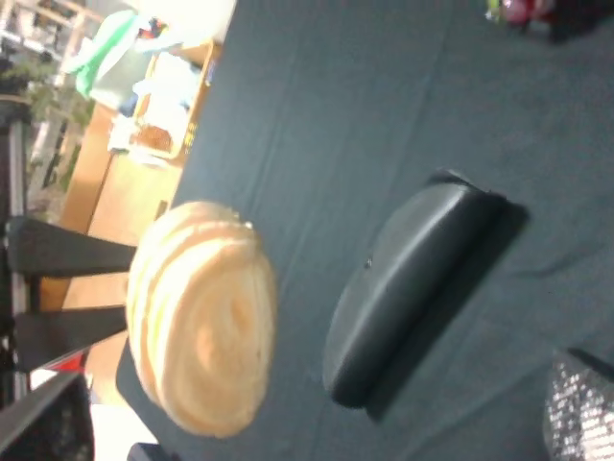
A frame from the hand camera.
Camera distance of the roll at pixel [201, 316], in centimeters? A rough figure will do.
About 16 centimeters.
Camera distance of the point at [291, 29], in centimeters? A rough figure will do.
About 67 centimeters.
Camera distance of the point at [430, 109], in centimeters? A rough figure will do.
About 45 centimeters.
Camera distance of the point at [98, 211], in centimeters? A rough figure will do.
About 358 centimeters.
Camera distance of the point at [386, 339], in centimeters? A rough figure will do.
About 39 centimeters.
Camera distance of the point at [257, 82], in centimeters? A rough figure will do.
About 70 centimeters.
